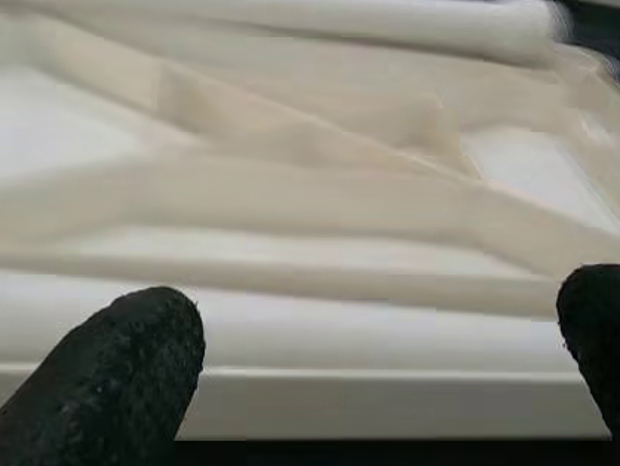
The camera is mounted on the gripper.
In this photo, does the point at (285, 63) lie less than 0.86 m from the point the shot was taken from? Answer: yes
What's the z-distance of the point at (614, 186) from the camera in metres? Round it. Just the number. Answer: 0.34
Estimate the distance between the camera and the point at (100, 319). Report lengths in metres. Round it. Just the number. Answer: 0.08
Which object, the point at (141, 94) or the point at (435, 52), has more distance to the camera? Answer: point at (435, 52)
